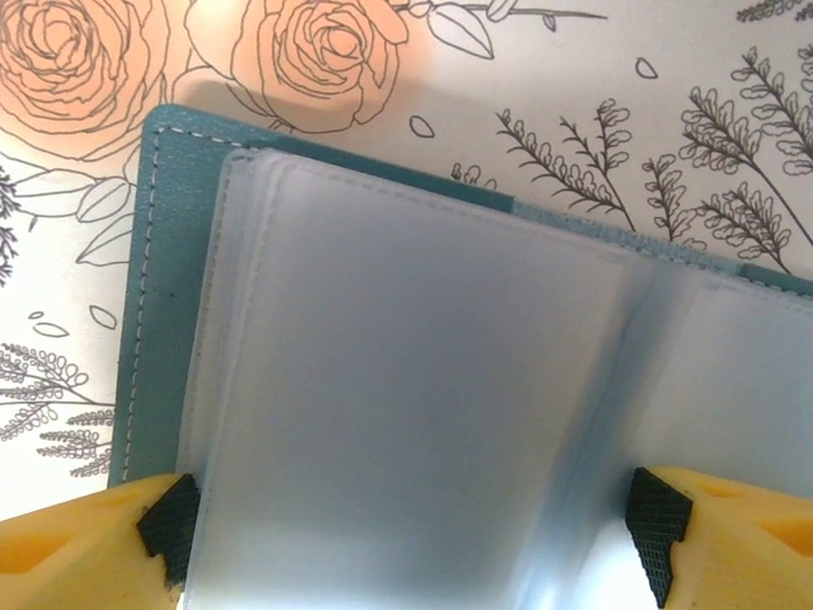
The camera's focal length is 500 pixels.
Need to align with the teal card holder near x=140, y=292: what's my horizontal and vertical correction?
left: 4.7 cm; up: 3.8 cm

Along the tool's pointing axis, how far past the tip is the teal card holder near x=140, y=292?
0.8 cm

